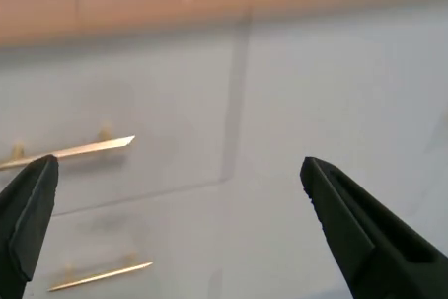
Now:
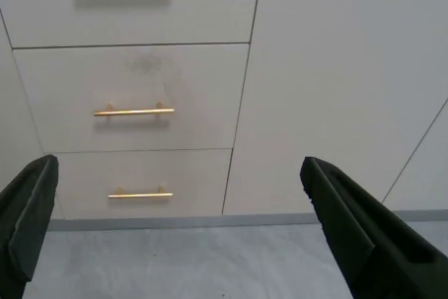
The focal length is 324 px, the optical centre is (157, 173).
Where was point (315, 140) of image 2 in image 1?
[305, 256]
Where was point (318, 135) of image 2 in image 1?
[307, 251]
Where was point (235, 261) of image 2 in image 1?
out of view
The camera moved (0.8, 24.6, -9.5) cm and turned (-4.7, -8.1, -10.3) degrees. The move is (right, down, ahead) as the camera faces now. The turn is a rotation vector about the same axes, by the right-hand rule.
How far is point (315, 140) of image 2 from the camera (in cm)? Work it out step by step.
In image 1: (305, 256)
Lens distortion: small
Without the rotation = (305, 256) rotated by (4.7, 8.1, 10.3) degrees = (344, 264)
Parallax in y = 264 - 140 = 124 px
Pixels from centre = 264 - 173 = 91 px
Depth = (focal length * move down - pixels from centre * move ahead) / parallax = (324 * 24.6 - 91 * (-9.5)) / 124 = (7970.4 - (-864.5)) / 124 = 8834.9 / 124 = 71.2 cm
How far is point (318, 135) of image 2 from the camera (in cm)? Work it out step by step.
In image 1: (307, 251)
Lens distortion: small
Without the rotation = (307, 251) rotated by (4.7, 8.1, 10.3) degrees = (347, 259)
Parallax in y = 259 - 135 = 124 px
Pixels from centre = 259 - 173 = 86 px
Depth = (focal length * move down - pixels from centre * move ahead) / parallax = (324 * 24.6 - 86 * (-9.5)) / 124 = (7970.4 - (-817)) / 124 = 8787.4 / 124 = 70.9 cm
